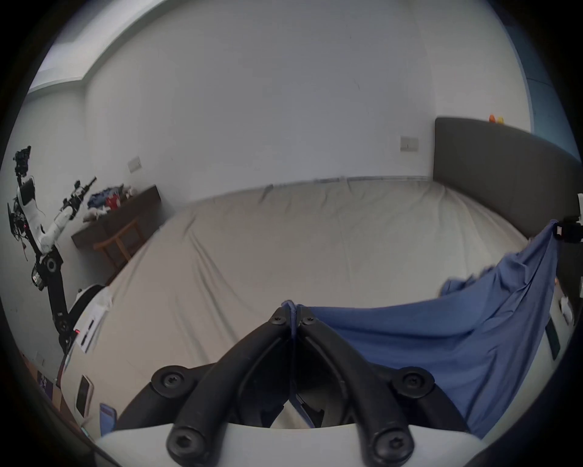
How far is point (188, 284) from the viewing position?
0.441 metres

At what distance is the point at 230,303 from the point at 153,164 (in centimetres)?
133.3

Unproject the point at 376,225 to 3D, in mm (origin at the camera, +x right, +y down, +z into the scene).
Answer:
(304, -33, 577)

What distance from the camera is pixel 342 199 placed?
0.797 m

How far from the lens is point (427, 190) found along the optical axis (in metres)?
0.806

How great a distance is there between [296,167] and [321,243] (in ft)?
2.332

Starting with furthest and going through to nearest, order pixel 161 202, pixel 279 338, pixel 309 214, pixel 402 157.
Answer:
pixel 161 202
pixel 402 157
pixel 309 214
pixel 279 338

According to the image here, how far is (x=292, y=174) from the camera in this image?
43.14 inches

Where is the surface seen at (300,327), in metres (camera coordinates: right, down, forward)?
(0.004, 0.049, 0.082)

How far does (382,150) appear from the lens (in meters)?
0.987

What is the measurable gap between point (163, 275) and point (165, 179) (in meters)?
0.987

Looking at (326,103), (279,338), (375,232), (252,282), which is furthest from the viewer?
(326,103)

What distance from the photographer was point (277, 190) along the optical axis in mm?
1043

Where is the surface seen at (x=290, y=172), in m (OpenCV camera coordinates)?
(-0.009, -0.404, 1.089)

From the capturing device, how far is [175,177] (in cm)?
107.3

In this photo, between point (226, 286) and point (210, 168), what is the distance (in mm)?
952

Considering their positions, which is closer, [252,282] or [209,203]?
[252,282]

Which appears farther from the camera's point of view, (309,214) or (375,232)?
(309,214)

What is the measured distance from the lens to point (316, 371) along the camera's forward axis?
0.218ft

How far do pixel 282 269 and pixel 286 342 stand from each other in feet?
1.254

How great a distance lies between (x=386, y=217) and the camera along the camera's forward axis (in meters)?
0.611

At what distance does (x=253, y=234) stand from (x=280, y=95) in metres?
0.863

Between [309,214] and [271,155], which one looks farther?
[271,155]
